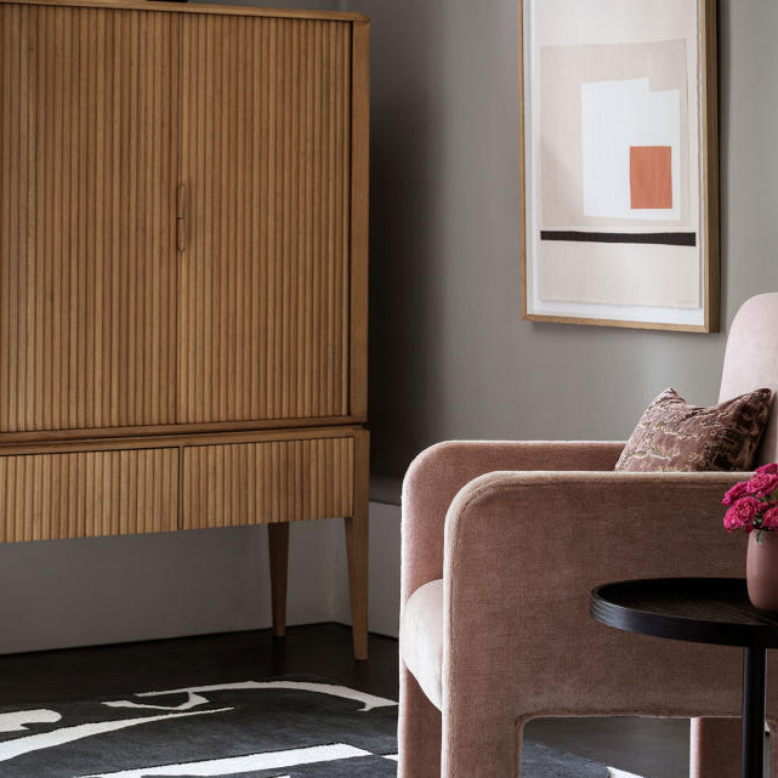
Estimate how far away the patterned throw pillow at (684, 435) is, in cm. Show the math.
Edge pixels: (631, 432), (766, 431)
Actual span ≈ 20.7 cm
Apparent span = √((766 - 631)² + (432 - 431)²) = 135 px
Focal length ≈ 1880 px
Depth = focal length × actual span / apparent span = 1880 × 20.7 / 135 = 288.3 cm
